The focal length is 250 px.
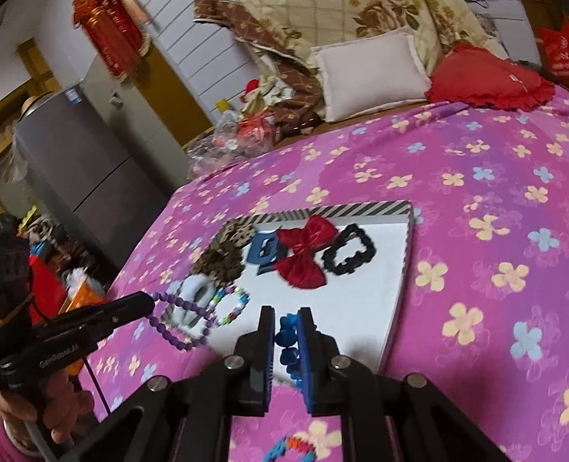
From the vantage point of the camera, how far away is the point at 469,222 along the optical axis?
23.4cm

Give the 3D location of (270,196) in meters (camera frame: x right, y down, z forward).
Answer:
(-0.031, -0.076, 0.539)

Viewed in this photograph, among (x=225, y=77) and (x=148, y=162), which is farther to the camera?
(x=148, y=162)

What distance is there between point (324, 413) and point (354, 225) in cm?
25.9

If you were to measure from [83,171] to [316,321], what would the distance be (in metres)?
1.473

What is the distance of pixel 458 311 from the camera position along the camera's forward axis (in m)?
0.176

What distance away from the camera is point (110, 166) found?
119.2 cm

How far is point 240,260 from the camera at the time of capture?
1.282 feet

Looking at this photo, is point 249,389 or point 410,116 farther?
point 410,116

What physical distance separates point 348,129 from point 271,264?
44.9cm

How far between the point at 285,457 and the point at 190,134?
158.1 cm

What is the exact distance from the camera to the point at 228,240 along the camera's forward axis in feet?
1.343

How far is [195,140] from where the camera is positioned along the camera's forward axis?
1400 millimetres

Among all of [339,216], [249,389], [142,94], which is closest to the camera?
[249,389]

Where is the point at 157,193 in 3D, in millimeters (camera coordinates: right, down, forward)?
(-847, -265, 1494)

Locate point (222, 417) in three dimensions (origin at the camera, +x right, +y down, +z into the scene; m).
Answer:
(-0.016, 0.047, 0.048)

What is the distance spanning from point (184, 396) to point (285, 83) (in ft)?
3.392

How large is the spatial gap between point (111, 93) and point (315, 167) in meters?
1.812

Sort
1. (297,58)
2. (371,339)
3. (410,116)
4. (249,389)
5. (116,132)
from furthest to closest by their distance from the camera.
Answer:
1. (116,132)
2. (297,58)
3. (410,116)
4. (371,339)
5. (249,389)

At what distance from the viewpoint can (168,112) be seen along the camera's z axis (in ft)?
4.230

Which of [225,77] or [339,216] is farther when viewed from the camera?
[225,77]

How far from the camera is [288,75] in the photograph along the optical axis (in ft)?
2.751

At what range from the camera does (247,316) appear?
1.005ft
